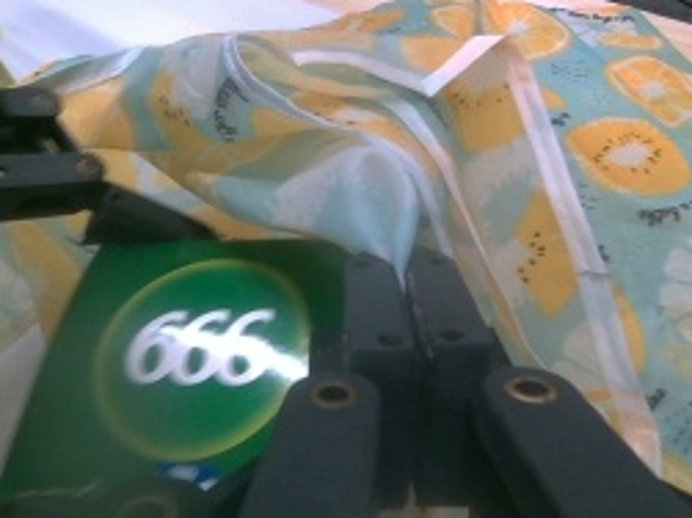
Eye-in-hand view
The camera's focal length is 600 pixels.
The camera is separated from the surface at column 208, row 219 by 17.5 centimeters.
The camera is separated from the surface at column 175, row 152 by 17.7 centimeters.
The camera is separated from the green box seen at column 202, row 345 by 13.7 centimeters.
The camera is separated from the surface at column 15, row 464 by 12.7 centimeters.
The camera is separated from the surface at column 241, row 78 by 16.1 centimeters.
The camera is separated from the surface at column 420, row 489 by 7.9 centimeters.
